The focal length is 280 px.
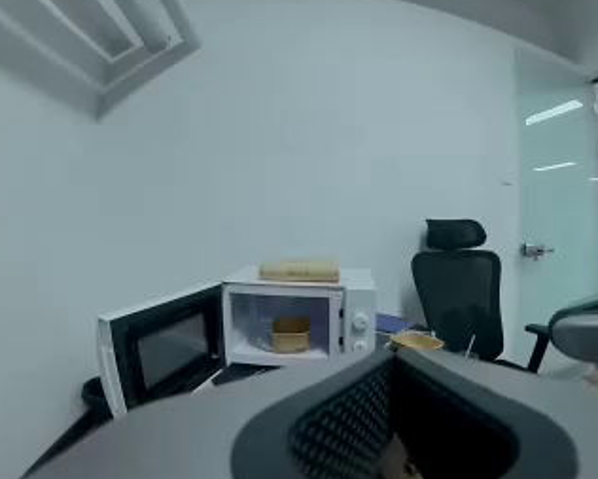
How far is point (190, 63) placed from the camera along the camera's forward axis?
1334 millimetres

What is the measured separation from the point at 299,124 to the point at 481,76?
3.773 feet

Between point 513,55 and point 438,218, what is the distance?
1.301 metres

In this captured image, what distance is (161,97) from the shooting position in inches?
52.97

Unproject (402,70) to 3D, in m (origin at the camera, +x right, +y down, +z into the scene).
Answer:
(0.508, -0.919, 1.318)

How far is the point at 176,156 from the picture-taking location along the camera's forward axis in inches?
53.30

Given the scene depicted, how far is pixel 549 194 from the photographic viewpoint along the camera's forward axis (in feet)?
4.366

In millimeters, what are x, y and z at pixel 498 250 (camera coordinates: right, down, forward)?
(1117, 87, 1359)

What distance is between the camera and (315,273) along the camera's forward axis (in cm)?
78.7

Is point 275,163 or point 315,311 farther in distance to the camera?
point 275,163

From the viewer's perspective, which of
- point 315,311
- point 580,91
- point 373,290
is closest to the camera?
point 373,290

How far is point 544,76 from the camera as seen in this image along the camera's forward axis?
1289 millimetres

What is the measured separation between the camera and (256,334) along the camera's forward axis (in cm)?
94.4

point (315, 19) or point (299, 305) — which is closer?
point (299, 305)

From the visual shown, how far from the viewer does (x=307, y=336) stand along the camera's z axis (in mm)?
841

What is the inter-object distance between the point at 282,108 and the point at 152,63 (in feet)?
2.440

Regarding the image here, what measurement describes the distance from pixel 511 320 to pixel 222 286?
1594 millimetres

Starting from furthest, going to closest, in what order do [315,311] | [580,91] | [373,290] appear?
1. [580,91]
2. [315,311]
3. [373,290]

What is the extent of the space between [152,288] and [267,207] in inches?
26.44

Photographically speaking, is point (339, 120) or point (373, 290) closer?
point (373, 290)

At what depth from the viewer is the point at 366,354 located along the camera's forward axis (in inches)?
4.00

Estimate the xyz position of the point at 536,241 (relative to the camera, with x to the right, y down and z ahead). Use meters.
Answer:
(1.423, 0.041, 1.343)

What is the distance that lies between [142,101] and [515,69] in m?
2.209
